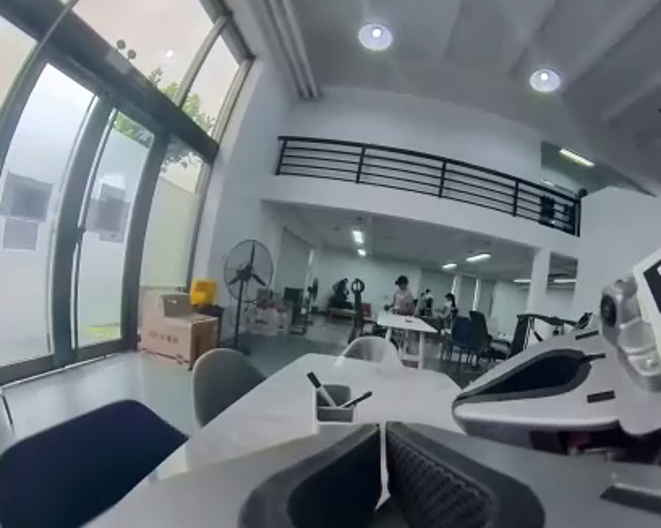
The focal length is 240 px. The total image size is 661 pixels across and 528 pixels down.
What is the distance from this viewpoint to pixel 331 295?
20.792 feet

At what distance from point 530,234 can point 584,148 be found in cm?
264.2

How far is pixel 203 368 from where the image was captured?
0.67 m

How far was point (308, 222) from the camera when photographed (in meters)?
5.67

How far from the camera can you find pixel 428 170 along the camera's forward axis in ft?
13.08

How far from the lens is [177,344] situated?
221.8 cm

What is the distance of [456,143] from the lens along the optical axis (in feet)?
12.78

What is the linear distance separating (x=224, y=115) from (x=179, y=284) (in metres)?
2.53

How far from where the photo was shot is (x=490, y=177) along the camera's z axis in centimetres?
374.0

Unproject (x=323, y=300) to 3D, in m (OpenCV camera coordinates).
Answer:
(-0.203, 0.947, 6.356)

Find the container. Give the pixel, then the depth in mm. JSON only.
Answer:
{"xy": [332, 404], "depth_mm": 490}

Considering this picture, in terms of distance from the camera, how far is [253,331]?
386.5 centimetres

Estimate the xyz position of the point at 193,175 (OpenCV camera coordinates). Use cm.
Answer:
(-187.3, -121.9, 317.1)

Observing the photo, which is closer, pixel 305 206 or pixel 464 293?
pixel 305 206

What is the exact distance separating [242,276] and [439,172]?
3.59 m

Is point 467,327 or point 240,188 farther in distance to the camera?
point 240,188

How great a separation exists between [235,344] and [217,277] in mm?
1022

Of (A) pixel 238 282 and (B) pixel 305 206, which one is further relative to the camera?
(B) pixel 305 206
